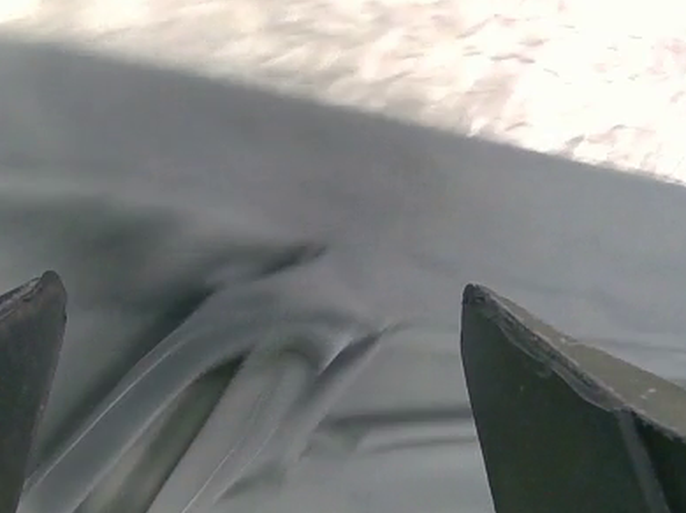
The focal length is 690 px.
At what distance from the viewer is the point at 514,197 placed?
0.276 m

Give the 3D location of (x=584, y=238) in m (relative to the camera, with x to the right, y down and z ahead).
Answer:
(0.101, -0.008, 0.298)

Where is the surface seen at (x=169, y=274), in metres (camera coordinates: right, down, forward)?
(-0.057, 0.006, 0.223)

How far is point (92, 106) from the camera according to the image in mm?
198

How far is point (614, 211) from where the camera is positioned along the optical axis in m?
0.301

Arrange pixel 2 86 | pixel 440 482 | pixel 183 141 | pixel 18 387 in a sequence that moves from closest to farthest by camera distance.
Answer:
1. pixel 18 387
2. pixel 2 86
3. pixel 183 141
4. pixel 440 482

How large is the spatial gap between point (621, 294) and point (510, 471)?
0.724 ft

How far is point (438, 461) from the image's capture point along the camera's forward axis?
29.9 cm

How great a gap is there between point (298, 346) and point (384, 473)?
7.5 cm

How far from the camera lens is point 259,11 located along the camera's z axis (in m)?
0.211

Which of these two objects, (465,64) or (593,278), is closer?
(465,64)

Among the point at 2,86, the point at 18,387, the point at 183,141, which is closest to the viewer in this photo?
the point at 18,387

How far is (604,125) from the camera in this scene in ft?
0.935

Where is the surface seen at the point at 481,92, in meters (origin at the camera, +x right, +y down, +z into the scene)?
(0.051, -0.061, 0.255)

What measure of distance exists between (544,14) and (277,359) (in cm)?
16.1

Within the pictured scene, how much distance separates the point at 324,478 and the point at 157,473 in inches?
2.65

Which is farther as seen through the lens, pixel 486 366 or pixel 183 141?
pixel 183 141

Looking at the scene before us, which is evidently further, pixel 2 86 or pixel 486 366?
pixel 2 86

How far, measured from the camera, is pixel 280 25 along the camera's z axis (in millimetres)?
215

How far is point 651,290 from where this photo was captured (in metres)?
0.325

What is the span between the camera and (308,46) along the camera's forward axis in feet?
0.726

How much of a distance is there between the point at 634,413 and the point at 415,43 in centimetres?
18.0

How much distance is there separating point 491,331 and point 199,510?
0.554 feet
